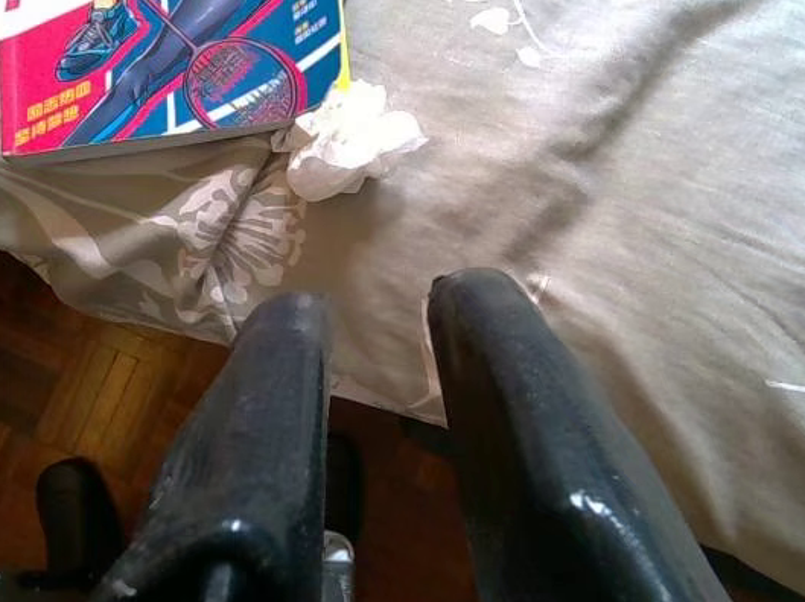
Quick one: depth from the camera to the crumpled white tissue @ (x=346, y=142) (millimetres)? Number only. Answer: 199
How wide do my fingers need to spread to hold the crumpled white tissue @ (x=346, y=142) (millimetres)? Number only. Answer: 29
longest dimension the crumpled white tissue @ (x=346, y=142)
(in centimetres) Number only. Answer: 4.4
